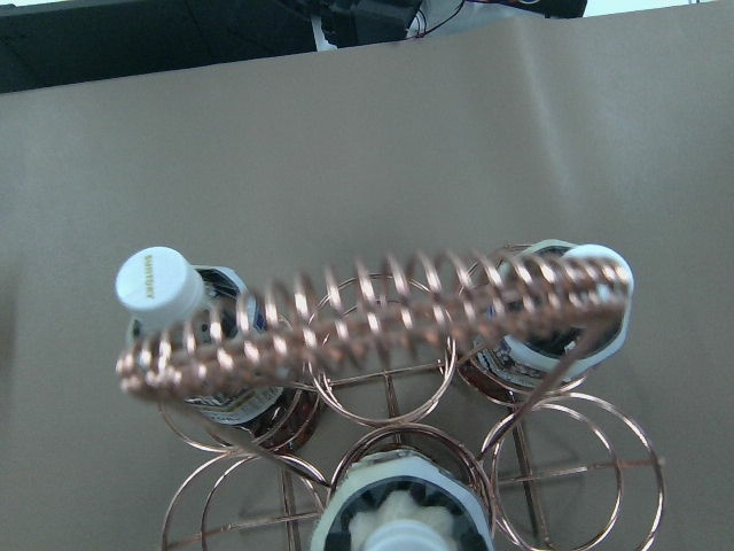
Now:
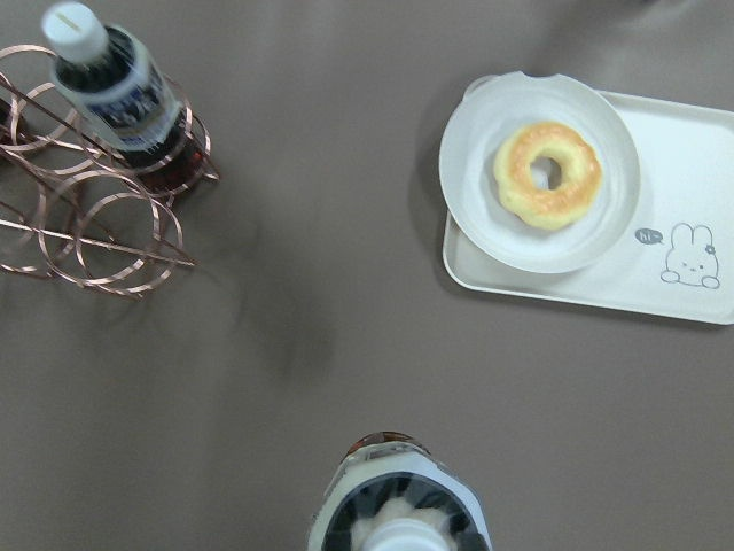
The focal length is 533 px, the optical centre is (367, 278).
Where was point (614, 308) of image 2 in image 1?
out of view
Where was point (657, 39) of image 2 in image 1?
out of view
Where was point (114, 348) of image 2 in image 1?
out of view
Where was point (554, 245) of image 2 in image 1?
out of view
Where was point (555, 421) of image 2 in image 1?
out of view
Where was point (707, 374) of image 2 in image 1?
out of view
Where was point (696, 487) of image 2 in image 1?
out of view
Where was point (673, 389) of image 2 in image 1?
out of view
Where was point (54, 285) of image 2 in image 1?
out of view
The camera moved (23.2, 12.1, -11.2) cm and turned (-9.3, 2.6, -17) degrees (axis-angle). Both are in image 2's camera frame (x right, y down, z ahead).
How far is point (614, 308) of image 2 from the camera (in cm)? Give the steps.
Same point in image 1: out of view, so can't triangulate
Depth by eye ≈ 53.6 cm
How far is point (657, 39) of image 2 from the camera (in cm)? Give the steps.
Same point in image 1: out of view, so can't triangulate
Depth by eye ≈ 59.1 cm
